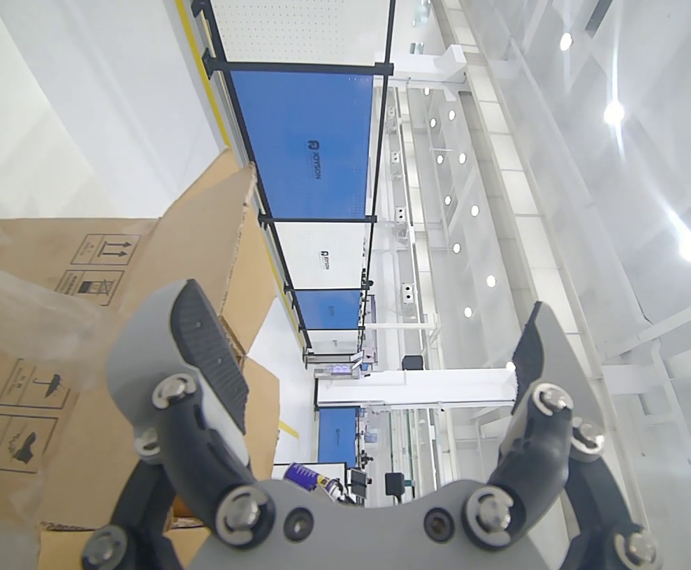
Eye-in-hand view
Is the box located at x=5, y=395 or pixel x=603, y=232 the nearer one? box located at x=5, y=395
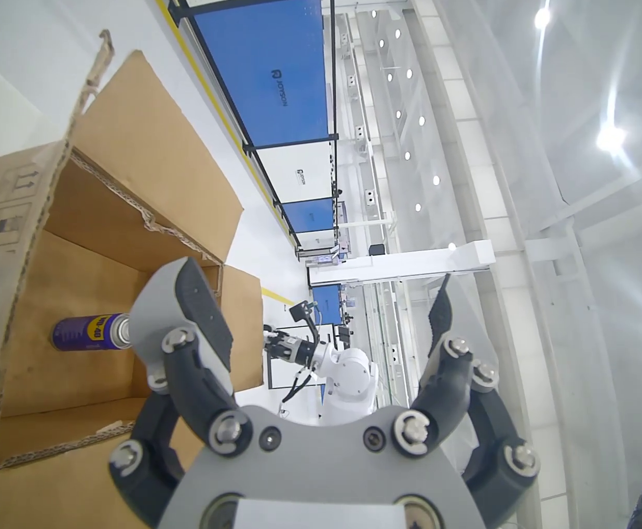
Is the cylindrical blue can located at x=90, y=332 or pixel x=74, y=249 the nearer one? cylindrical blue can located at x=90, y=332
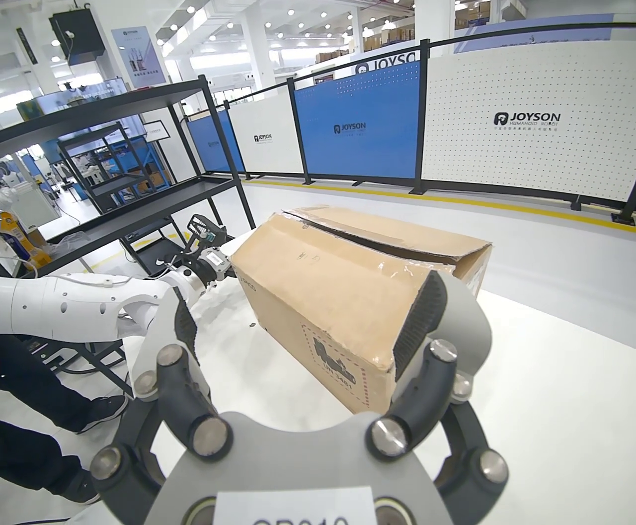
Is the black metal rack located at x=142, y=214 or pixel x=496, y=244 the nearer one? black metal rack located at x=142, y=214
